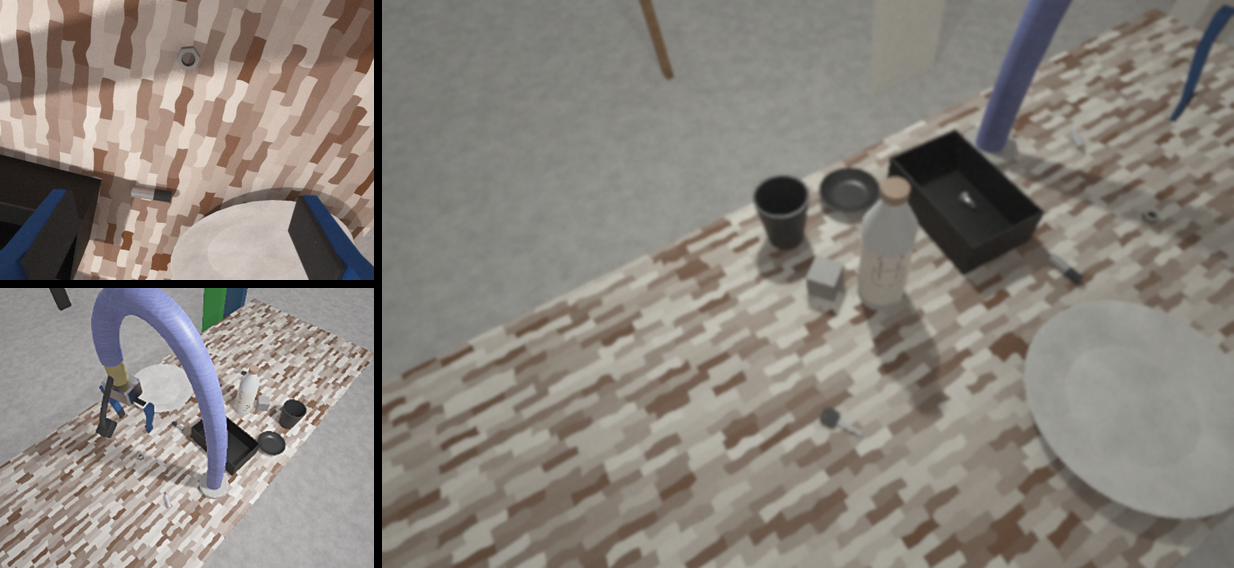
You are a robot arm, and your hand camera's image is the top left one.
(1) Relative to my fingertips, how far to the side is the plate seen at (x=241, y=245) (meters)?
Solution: 0.080 m to the right.
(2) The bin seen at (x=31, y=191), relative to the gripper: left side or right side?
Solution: Left.
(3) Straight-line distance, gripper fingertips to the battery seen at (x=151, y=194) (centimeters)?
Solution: About 21.8 cm.
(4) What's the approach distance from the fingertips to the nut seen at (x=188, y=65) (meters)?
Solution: About 0.165 m.
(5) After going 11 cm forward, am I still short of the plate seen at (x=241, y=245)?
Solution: Yes.
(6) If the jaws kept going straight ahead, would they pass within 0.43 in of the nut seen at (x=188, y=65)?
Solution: No.
